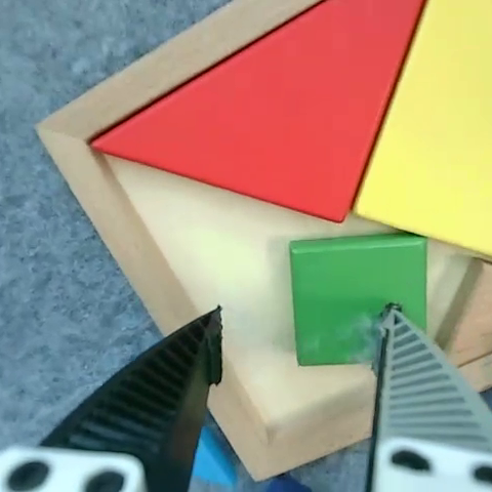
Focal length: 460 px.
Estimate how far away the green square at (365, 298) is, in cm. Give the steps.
Real size ≈ 3.4 cm
Endpoints: (293, 303), (426, 294)
Size in the image = sqrt((426 - 293)^2 + (303 - 294)^2) = 133 px
Distance from the camera = focal length * real size / size in the image = 460 * 3.4 / 133 = 11.8 cm
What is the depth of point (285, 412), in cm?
13.5
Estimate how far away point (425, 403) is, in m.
0.086
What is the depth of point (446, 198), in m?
0.112
